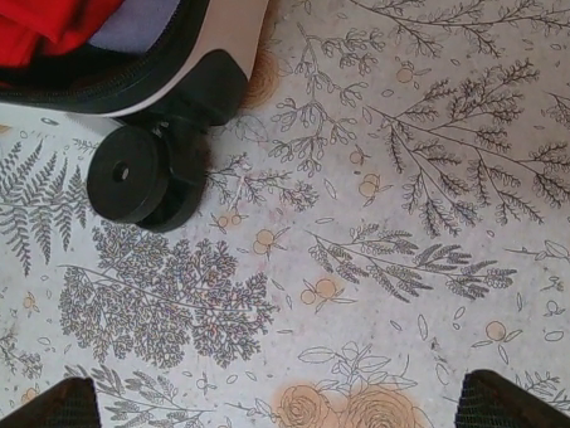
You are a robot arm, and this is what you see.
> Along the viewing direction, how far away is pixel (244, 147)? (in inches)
12.1 in
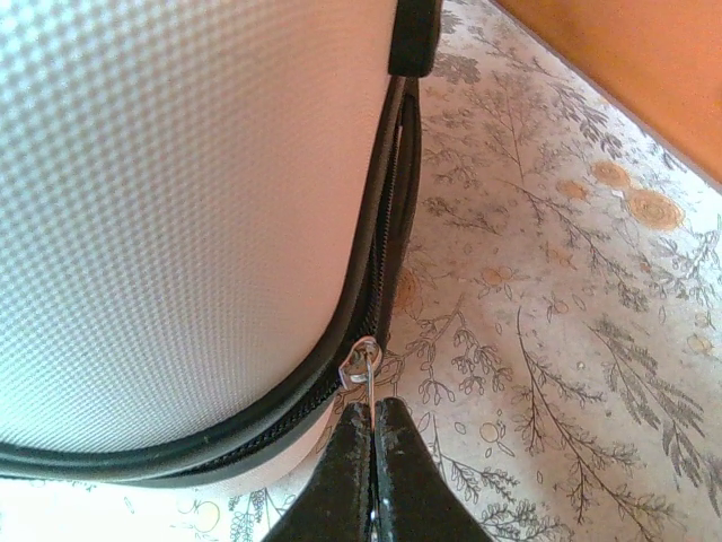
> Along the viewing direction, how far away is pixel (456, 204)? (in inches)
11.7 in
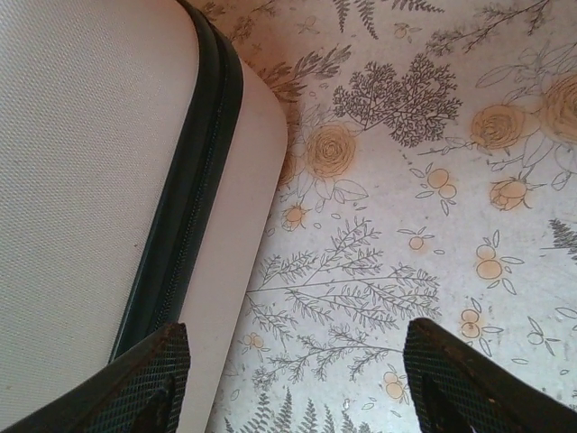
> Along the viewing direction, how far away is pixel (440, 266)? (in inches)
8.4 in
